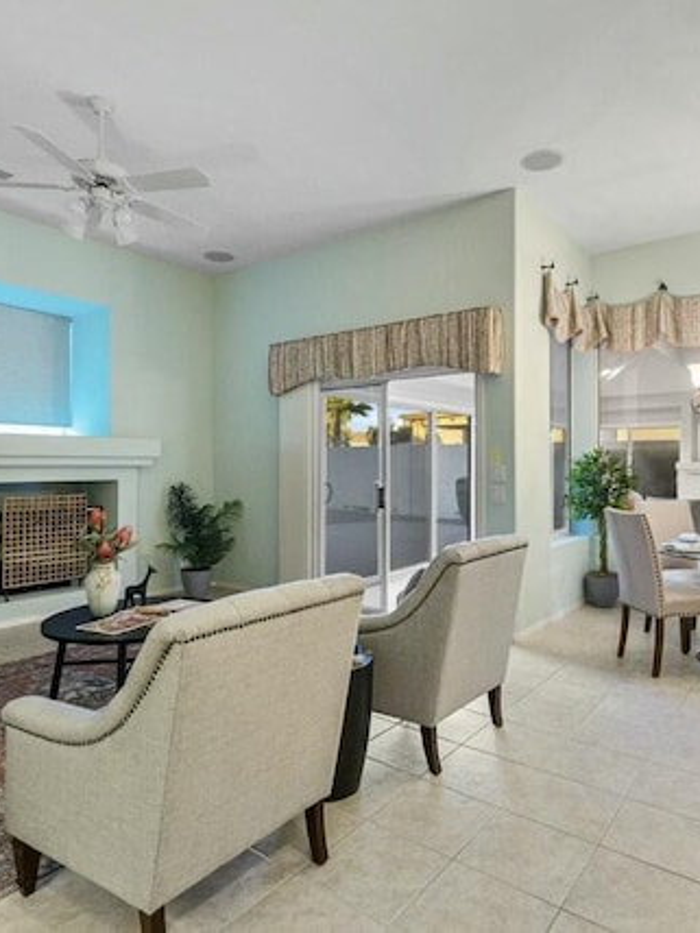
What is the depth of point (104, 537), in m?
3.27
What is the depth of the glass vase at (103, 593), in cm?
319.9
